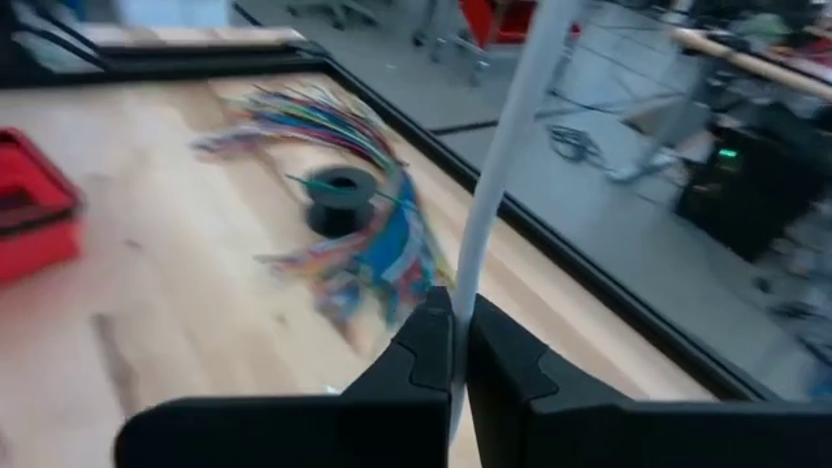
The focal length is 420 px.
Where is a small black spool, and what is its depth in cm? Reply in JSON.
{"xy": [339, 213], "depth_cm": 36.8}
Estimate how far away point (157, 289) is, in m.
0.293
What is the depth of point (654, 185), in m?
2.379
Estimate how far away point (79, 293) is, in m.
0.276
